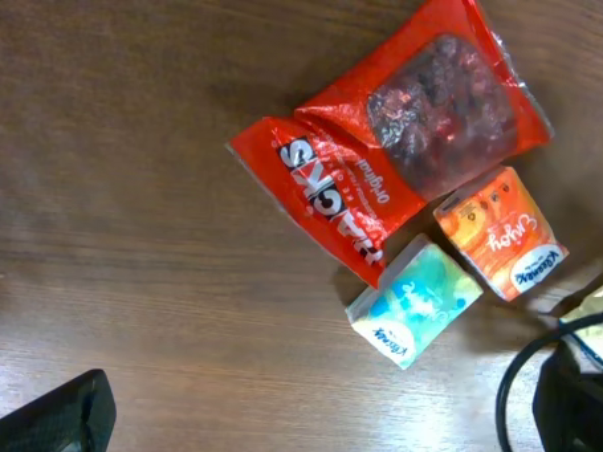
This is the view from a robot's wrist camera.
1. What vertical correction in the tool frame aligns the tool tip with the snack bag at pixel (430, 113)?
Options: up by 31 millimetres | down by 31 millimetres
up by 31 millimetres
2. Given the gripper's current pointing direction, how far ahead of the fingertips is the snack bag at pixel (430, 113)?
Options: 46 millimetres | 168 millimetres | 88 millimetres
168 millimetres
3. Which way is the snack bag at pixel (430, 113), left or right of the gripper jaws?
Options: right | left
right
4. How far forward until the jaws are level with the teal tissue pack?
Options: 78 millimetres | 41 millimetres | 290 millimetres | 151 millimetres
151 millimetres
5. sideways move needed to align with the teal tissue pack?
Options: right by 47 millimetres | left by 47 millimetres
right by 47 millimetres
